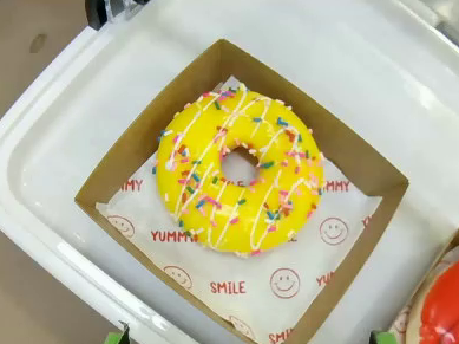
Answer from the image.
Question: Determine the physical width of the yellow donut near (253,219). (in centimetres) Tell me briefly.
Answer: The span of the yellow donut near (253,219) from edge to edge is 8.8 cm.

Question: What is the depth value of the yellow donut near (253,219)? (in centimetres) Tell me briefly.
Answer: Measured from the camera, the yellow donut near (253,219) is 21.8 cm away.

